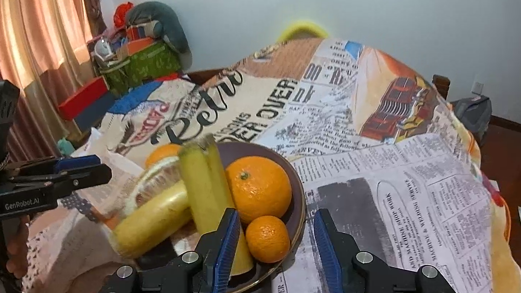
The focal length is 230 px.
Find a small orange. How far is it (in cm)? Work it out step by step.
Location: (268, 239)
Edge pixels: (247, 245), (288, 233)
Span in the image = sqrt((288 - 247)^2 + (245 - 233)^2) = 43 px
Real span ≈ 3.1 cm
Depth = focal length * real span / span in the image = 230 * 3.1 / 43 = 16.6 cm
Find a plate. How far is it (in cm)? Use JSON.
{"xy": [300, 211], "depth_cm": 20.0}
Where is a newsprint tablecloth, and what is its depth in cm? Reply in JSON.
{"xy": [408, 174], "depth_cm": 22.8}
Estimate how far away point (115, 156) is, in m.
0.318
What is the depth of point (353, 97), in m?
0.379
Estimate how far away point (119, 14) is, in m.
1.276
